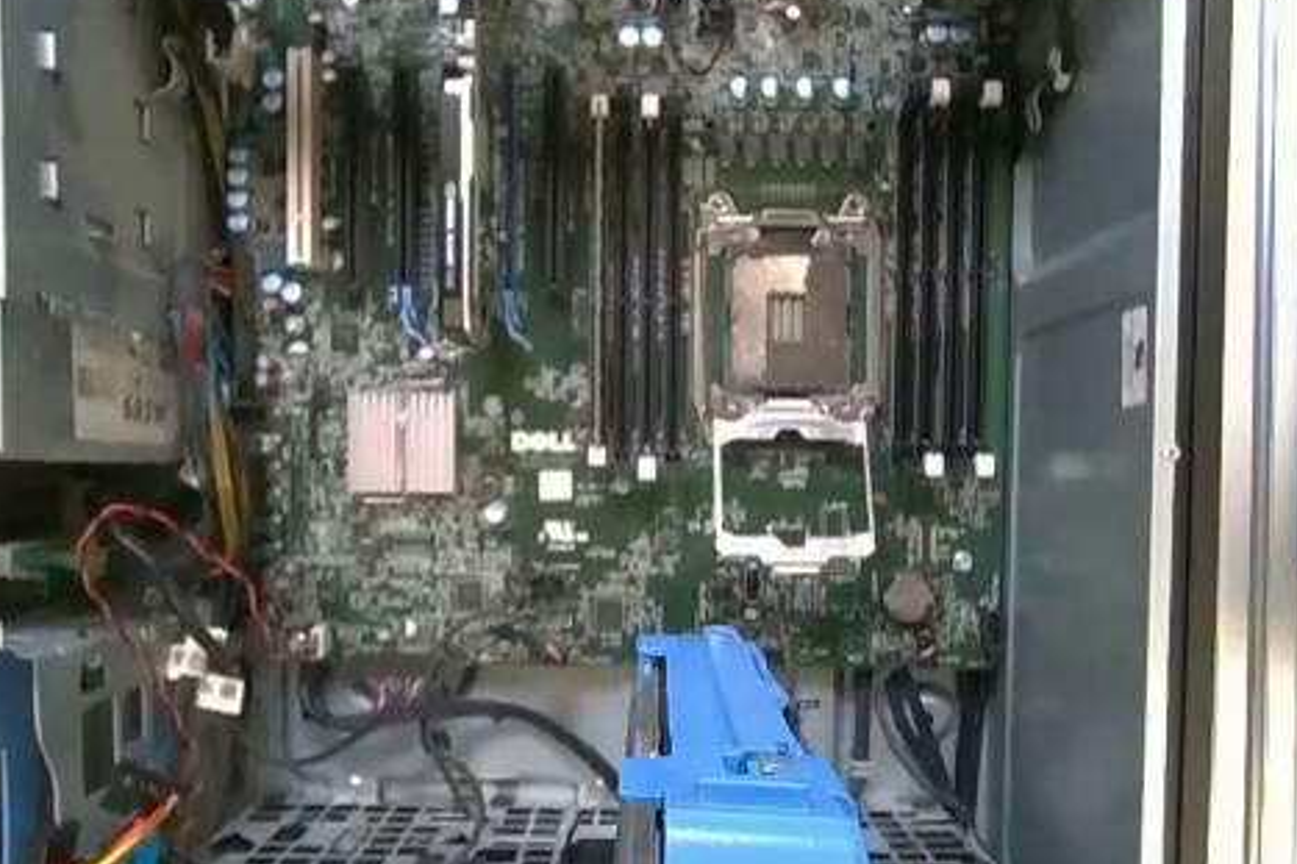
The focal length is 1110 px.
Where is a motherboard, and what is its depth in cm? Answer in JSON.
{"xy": [626, 243], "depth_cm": 45.2}
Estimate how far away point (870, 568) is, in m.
0.464
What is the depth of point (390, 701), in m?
0.470
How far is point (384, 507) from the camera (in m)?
0.460
